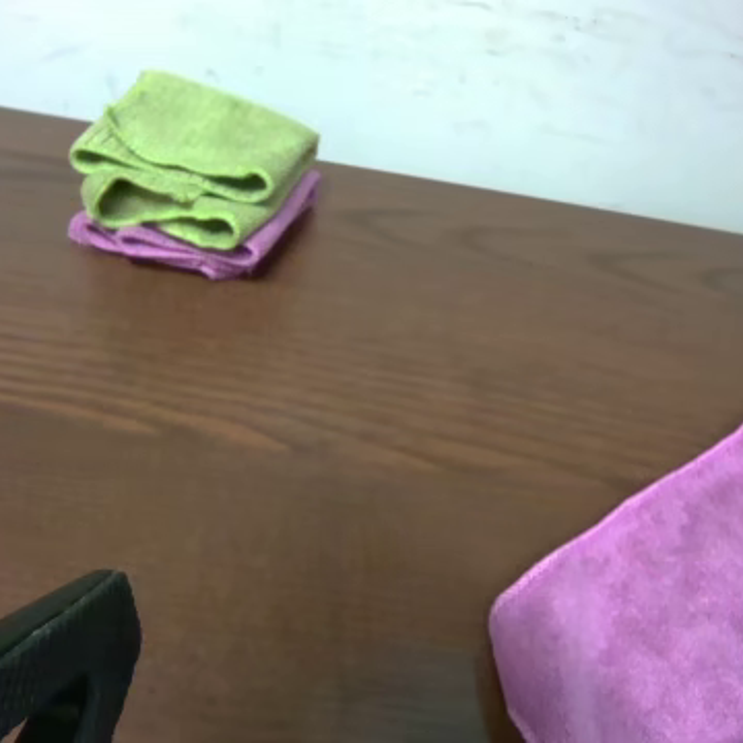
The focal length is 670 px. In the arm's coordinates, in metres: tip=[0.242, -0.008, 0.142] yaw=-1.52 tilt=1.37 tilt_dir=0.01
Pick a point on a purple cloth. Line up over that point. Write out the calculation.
Purple cloth: at (620, 626)
Spot straight below the gripper: below the image
Gap right in the image ≈ 0.105 m
Gap up in the image ≈ 0.099 m
Image right, in the arm's axes = (cos(yaw), sin(yaw)) = (cos(-1.52), sin(-1.52)) = (0.051, -0.999)
Image up, in the arm's axes = (-sin(yaw), cos(yaw)) = (0.999, 0.051)
Move = gap right × image right + gap up × image up = 0.105 × (0.051, -0.999) + 0.099 × (0.999, 0.051) = (0.104, -0.100) m
Goal = tip + move = (0.242, -0.008) + (0.104, -0.100) = (0.346, -0.108) m
Length of the move = √(0.104² + (-0.100)²) = 0.144 m
Already lined up (within 0.02 m)? 0.144 ≥ 0.02, so no
